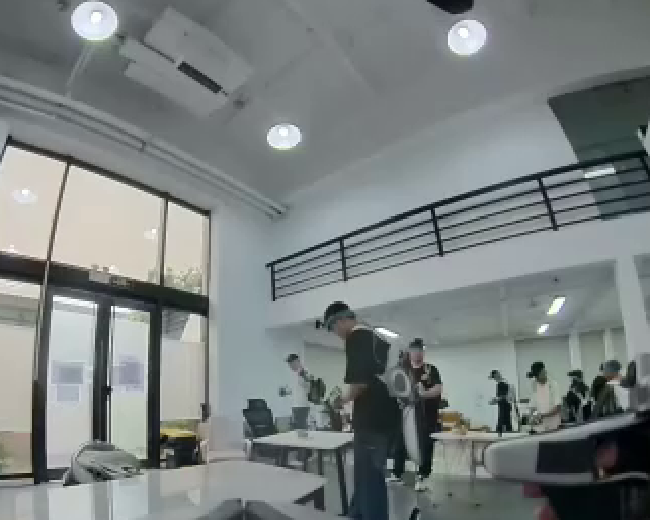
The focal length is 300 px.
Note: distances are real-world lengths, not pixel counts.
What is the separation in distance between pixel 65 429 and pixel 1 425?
0.829 meters

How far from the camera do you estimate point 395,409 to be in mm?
1954

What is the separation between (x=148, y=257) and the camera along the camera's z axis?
4.446 m

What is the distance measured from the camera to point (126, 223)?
14.145ft

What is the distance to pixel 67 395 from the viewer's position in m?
2.662

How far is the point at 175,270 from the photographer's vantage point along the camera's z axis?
190.10 inches

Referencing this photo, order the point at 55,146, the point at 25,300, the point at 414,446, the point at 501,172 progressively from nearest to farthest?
the point at 414,446, the point at 25,300, the point at 55,146, the point at 501,172

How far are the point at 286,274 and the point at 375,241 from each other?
191.4cm

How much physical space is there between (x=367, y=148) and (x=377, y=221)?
5.155ft

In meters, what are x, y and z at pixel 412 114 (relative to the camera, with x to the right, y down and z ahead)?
(1.590, -2.606, 5.652)

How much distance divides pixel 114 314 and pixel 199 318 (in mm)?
1581

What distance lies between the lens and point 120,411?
317.2 centimetres

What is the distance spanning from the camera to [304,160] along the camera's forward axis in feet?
21.226

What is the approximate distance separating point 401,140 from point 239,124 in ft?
9.650

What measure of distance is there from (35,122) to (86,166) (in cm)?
103.7

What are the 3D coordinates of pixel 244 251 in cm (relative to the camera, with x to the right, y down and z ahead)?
(-158.3, -20.0, 605.4)

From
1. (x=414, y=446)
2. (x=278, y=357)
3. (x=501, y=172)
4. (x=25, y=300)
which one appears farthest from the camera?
(x=278, y=357)

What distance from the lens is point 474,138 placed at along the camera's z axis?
5.156 metres

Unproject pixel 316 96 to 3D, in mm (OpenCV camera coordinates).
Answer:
(-40, -2874, 5440)

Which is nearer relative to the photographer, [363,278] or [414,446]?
[414,446]

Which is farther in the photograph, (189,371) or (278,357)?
(278,357)

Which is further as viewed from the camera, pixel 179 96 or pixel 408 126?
pixel 408 126

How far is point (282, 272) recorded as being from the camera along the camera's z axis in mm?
6350
